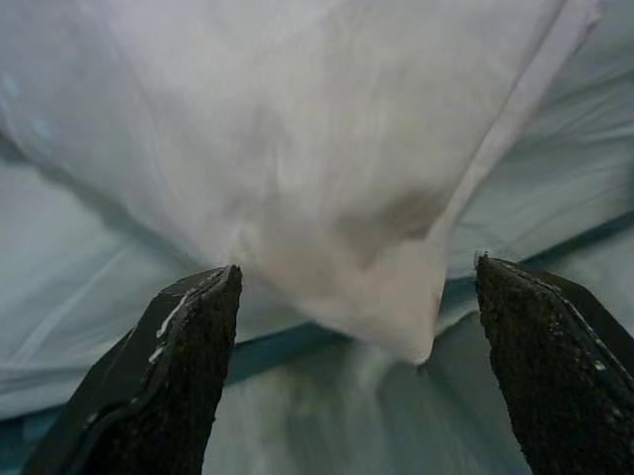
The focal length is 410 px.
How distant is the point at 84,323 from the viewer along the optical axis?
0.210 m

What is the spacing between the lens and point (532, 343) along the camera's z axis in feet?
0.257

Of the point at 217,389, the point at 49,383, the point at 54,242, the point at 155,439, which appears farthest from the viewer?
the point at 49,383

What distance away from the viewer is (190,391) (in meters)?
0.073

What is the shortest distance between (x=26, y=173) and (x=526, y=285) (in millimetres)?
236

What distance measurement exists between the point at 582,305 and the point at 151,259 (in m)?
0.171

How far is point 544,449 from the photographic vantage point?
0.243 ft

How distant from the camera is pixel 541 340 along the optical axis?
0.075 metres

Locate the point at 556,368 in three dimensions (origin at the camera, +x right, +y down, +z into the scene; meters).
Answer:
(0.042, 0.023, 0.071)

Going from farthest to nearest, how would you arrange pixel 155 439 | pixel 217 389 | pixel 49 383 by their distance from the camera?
1. pixel 49 383
2. pixel 217 389
3. pixel 155 439

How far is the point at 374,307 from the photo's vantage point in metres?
0.124

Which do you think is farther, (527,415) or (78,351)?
(78,351)

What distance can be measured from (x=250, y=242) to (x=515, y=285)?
0.070 m

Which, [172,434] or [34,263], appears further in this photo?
[34,263]

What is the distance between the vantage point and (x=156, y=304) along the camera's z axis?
0.080 meters

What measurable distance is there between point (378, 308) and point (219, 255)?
5.2cm

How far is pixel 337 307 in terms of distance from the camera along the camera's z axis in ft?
0.392

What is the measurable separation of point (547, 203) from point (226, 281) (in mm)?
290

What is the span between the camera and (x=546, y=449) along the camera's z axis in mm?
73

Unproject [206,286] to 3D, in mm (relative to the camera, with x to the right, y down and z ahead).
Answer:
(-24, 11, 88)

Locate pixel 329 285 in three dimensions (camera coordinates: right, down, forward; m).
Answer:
(0.003, 0.014, 0.117)
